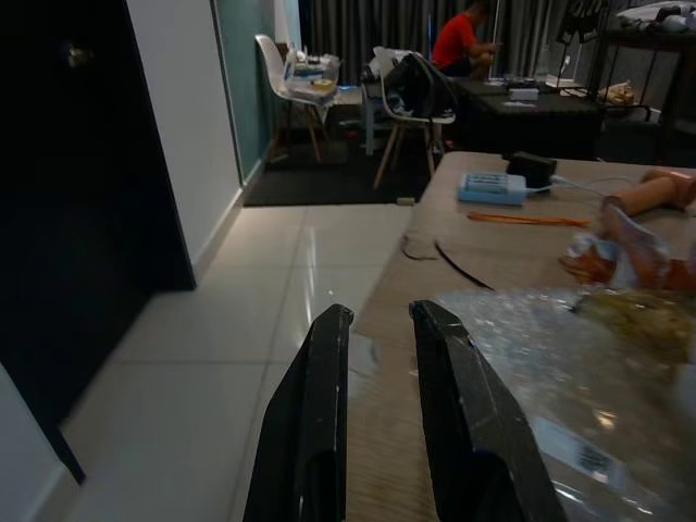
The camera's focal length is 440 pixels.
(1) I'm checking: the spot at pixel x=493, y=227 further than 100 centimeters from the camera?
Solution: nope
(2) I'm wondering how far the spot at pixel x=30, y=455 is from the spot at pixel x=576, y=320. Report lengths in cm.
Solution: 101.2 centimeters
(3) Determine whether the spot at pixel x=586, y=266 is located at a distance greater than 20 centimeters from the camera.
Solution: yep
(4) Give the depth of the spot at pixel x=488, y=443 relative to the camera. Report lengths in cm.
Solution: 6.6 centimeters
